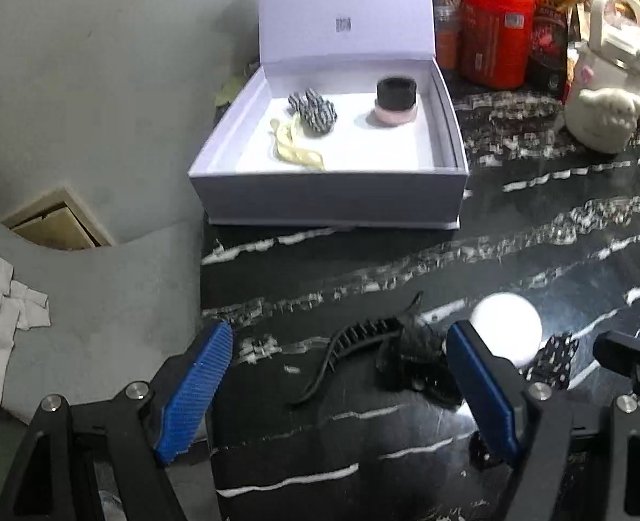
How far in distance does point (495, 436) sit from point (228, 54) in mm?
610

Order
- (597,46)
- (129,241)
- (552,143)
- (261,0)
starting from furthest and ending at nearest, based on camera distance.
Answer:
(129,241)
(261,0)
(552,143)
(597,46)

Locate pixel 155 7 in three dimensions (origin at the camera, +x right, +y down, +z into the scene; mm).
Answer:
(-284, -406, 379)

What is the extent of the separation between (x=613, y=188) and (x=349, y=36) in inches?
14.13

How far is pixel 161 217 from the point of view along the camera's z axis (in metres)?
0.744

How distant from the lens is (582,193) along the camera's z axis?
0.252 metres

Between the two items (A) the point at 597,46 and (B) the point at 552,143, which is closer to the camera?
(A) the point at 597,46

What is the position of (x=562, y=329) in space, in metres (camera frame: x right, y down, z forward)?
(0.173, 0.054, 0.189)

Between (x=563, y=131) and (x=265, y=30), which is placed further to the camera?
(x=265, y=30)

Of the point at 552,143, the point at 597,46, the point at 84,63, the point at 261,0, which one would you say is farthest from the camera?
the point at 84,63

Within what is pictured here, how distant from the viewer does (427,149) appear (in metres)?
0.313

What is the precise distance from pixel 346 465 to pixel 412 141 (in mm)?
301

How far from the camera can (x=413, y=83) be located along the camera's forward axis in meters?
0.306

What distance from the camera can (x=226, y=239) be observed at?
287mm

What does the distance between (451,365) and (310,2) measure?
0.421 metres

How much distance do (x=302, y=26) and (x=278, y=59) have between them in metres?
0.054

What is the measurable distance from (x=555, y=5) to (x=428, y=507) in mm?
561

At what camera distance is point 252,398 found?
0.671 feet

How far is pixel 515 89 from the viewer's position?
0.372 meters

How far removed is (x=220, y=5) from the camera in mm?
407

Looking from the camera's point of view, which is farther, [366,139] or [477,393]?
[366,139]

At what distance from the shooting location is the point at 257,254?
27.3 cm

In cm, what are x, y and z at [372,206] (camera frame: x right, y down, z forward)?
(4.1, -4.1, 25.1)
